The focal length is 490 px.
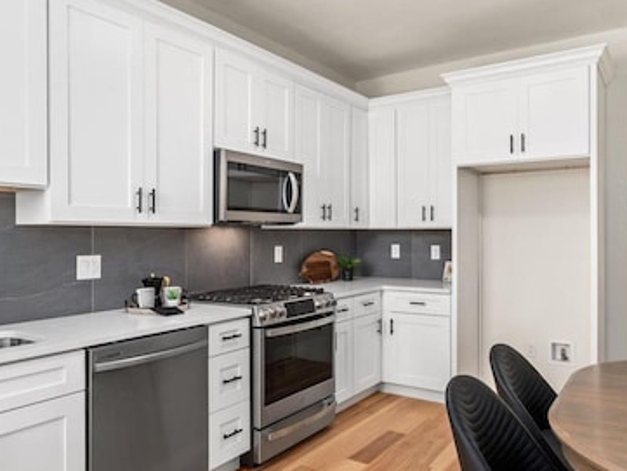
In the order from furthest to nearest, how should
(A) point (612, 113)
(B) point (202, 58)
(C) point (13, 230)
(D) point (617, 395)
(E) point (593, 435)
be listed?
(A) point (612, 113) > (B) point (202, 58) > (C) point (13, 230) > (D) point (617, 395) > (E) point (593, 435)

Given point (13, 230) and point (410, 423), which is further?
point (410, 423)

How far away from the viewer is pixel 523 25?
137 inches

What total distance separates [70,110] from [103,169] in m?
0.29

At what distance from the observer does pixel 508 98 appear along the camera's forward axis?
11.0 ft

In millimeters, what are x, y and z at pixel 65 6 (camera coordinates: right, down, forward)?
(-1090, -1017, 2317)

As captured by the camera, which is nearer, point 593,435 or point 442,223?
point 593,435

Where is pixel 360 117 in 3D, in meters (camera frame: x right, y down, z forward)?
(0.42, -1.01, 4.25)

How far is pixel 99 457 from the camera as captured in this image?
2085 mm

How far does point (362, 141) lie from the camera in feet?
14.0

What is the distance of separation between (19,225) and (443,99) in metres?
3.03

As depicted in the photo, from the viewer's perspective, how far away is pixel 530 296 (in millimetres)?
3775

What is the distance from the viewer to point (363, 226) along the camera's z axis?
427cm

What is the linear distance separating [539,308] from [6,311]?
11.3 feet

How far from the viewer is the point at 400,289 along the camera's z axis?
12.6 ft

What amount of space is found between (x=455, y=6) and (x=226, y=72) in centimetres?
157

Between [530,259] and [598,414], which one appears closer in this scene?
[598,414]

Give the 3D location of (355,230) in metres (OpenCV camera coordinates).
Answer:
(0.42, -0.05, 4.73)

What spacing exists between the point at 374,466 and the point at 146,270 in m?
1.73

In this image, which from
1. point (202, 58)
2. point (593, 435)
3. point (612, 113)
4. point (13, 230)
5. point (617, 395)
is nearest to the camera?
point (593, 435)

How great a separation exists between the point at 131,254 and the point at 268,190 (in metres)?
0.92

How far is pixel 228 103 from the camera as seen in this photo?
3080mm

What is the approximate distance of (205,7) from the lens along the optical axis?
340 centimetres
